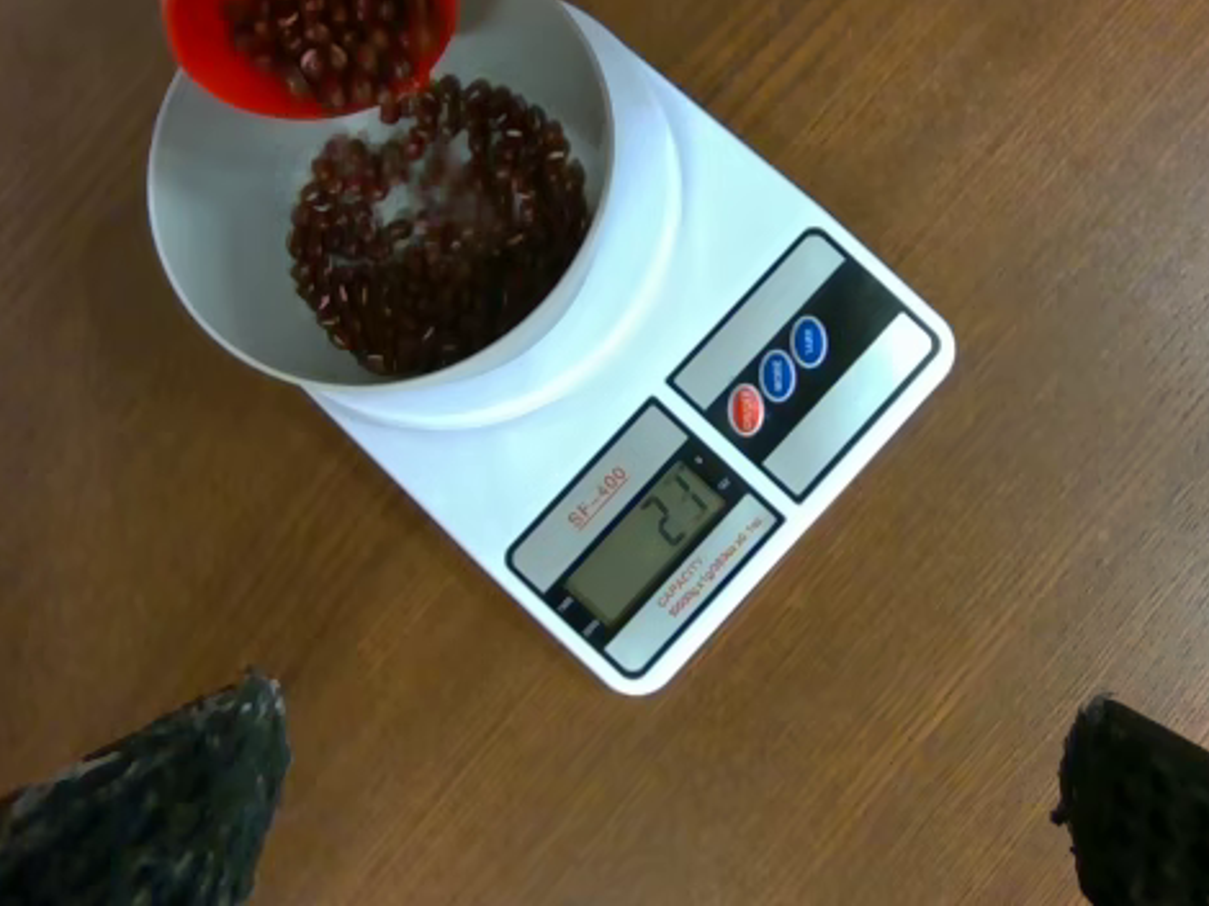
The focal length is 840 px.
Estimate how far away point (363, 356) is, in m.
0.240
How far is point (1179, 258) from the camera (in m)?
0.273
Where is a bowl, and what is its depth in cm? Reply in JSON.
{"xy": [232, 158], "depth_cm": 23.0}
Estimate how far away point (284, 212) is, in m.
0.247
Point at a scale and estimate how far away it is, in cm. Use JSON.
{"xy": [626, 459], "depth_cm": 25.5}
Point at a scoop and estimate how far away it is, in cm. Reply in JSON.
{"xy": [214, 65], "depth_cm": 17.3}
